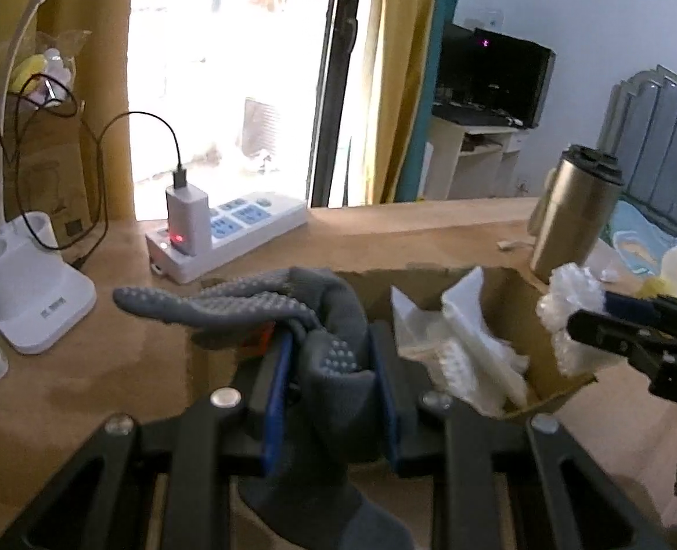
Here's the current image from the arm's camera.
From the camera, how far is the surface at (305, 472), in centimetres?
Approximately 9.7 cm.
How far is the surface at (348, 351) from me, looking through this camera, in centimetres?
The depth is 10.9 cm.
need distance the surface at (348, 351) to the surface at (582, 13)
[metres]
Best guess: 2.306 m.
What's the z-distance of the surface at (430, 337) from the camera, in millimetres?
The camera is 235 mm from the surface at (430, 337).
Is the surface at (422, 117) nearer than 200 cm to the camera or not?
yep
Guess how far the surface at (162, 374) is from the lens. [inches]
I'd estimate 9.3 in.
